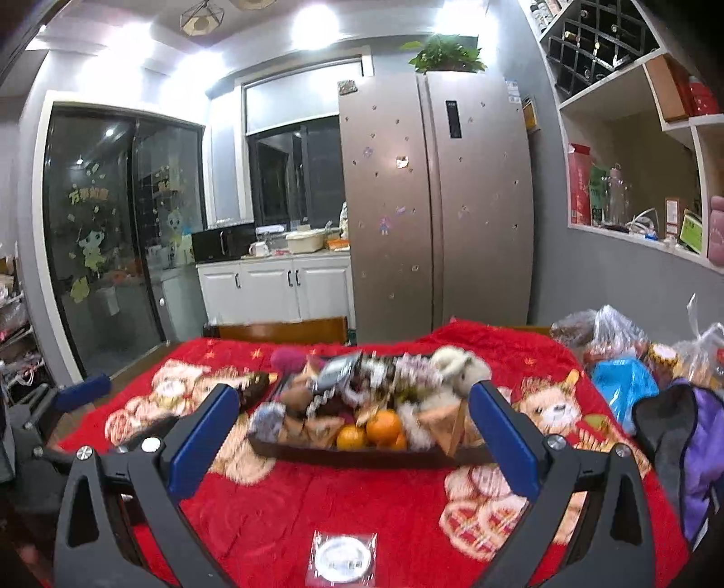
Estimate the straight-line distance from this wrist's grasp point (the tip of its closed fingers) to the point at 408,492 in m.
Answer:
0.219

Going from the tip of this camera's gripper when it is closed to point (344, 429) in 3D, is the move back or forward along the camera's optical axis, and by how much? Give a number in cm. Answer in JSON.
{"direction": "forward", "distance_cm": 18.2}

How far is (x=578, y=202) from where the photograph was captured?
2.465 ft

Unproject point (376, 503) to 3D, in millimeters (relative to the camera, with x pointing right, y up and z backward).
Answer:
(24, -215, -242)

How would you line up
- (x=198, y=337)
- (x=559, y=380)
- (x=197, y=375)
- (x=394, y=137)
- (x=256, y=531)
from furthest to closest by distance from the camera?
(x=198, y=337) → (x=394, y=137) → (x=197, y=375) → (x=559, y=380) → (x=256, y=531)

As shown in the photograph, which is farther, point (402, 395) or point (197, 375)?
point (197, 375)

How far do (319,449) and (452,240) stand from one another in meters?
1.120

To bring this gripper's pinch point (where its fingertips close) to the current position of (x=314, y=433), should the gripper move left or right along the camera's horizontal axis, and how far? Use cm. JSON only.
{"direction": "left", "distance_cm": 4.9}

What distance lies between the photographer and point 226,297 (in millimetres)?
2020

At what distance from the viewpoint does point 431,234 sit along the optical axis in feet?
3.956

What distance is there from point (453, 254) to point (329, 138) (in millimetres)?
1460

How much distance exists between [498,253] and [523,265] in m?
0.146

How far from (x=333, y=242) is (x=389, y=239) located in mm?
719

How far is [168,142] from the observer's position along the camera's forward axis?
5.295 ft

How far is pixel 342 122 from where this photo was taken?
3.629 feet

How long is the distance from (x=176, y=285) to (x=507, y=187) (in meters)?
2.378

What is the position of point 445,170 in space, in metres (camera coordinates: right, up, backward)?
(0.406, 0.587, -1.091)

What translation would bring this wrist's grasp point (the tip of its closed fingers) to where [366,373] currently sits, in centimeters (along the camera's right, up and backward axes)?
(1.5, -5.7, -23.0)

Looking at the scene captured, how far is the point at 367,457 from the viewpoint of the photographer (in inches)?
11.07

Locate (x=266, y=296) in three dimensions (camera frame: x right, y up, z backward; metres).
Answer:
(-0.633, 0.042, -1.941)

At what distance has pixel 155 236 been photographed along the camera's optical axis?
1.659 metres

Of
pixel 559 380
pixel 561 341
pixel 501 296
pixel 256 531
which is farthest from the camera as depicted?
pixel 501 296

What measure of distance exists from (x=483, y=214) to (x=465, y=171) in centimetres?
21.2

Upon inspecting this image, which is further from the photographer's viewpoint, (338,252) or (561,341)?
(338,252)

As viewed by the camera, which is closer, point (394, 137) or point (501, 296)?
point (394, 137)

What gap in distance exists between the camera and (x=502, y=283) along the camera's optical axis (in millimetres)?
1193

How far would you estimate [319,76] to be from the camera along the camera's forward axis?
67.20 inches
